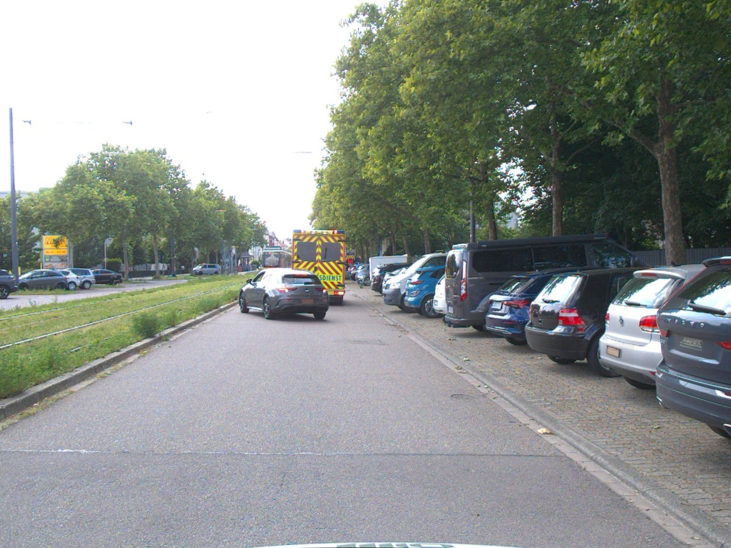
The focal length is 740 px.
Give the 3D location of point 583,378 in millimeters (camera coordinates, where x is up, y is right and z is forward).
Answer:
(-1362, 2960, 10086)

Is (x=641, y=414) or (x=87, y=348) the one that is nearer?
(x=641, y=414)

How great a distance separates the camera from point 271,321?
20.5 meters

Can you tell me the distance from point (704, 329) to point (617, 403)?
3.00m

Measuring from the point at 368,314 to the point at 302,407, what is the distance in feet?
55.5

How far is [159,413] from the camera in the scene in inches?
304

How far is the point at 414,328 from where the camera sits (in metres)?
19.1

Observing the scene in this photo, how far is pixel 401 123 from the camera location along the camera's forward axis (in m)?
20.2

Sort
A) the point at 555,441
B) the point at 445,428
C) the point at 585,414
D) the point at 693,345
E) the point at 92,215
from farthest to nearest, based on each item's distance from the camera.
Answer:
the point at 92,215
the point at 585,414
the point at 445,428
the point at 555,441
the point at 693,345

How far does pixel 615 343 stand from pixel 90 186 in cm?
5605

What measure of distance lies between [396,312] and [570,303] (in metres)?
15.2

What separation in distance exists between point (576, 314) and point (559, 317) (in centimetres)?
33

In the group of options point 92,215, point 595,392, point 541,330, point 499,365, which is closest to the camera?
point 595,392

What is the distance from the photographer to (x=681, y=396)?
5.78m

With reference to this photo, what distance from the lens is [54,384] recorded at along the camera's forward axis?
8.77 meters

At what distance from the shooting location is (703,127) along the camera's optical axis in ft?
52.3

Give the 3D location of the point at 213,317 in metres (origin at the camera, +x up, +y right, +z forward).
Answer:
(-1.23, -4.54, 21.99)

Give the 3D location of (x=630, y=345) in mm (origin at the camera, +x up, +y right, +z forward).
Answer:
(-756, 2923, 8188)

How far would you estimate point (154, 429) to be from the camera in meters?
6.95

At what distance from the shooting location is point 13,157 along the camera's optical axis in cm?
4656

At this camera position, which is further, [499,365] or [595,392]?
[499,365]

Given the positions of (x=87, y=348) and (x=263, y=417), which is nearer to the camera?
(x=263, y=417)

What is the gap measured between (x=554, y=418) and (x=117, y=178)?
69015 millimetres
